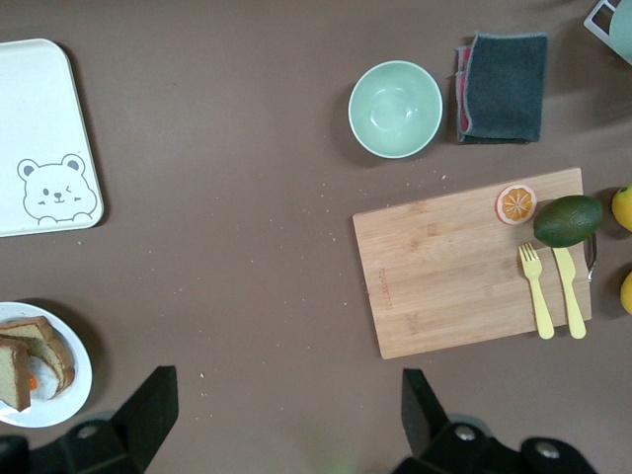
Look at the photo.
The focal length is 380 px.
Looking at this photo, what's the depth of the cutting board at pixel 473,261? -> ~22.3 inches.
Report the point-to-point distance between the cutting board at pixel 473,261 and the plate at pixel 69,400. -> ~27.3 inches.
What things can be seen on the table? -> There is a white tray with a bear drawing, a plate of bread, a green bowl, folded cloths, a wooden board, an avocado, a citrus slice, a fork, a knife and some partly visible yellow fruit.
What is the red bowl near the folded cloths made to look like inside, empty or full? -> The bowl near the folded cloths is light green, not red, and it is empty.
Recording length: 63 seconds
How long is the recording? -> The recording is 63 seconds long.
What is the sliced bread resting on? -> The sliced bread is on a round white plate.
